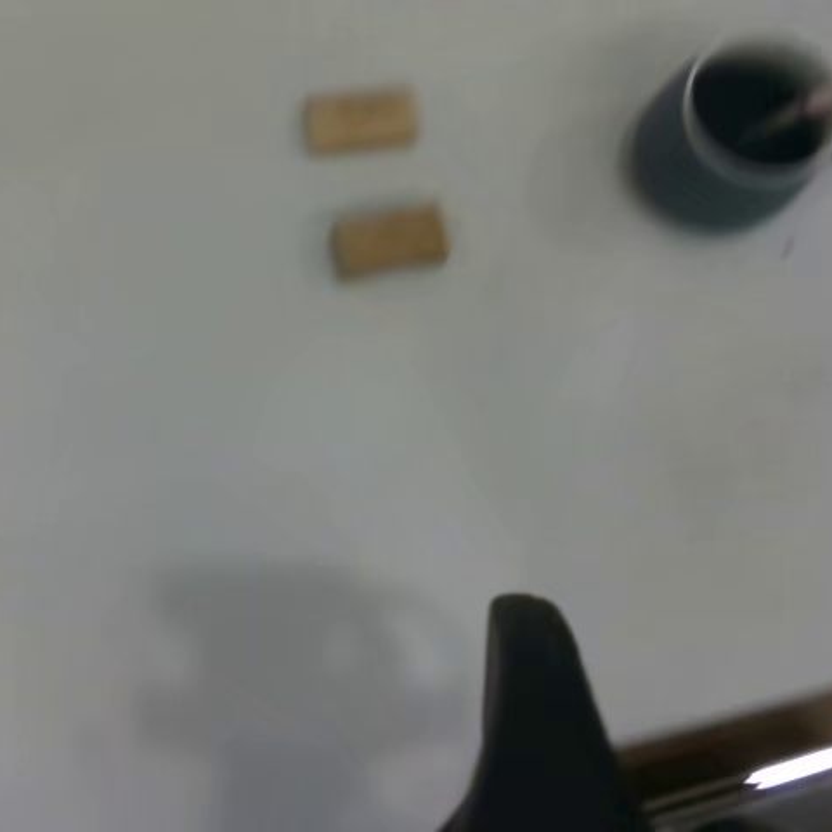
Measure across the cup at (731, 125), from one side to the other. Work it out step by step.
Real size ≈ 8.5 cm
Edge pixels: (679, 73), (798, 192)
Size in the image = √((798 - 679)² + (192 - 73)²) = 168 px
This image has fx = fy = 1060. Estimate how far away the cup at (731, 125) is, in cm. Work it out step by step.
Depth = focal length × real size / size in the image = 1060 × 8.5 / 168 = 53.6 cm
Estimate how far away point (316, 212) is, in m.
0.61
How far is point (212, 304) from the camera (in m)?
0.61
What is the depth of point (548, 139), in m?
0.62
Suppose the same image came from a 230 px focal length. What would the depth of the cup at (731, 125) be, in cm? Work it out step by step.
Depth = focal length × real size / size in the image = 230 × 8.5 / 168 = 11.6 cm
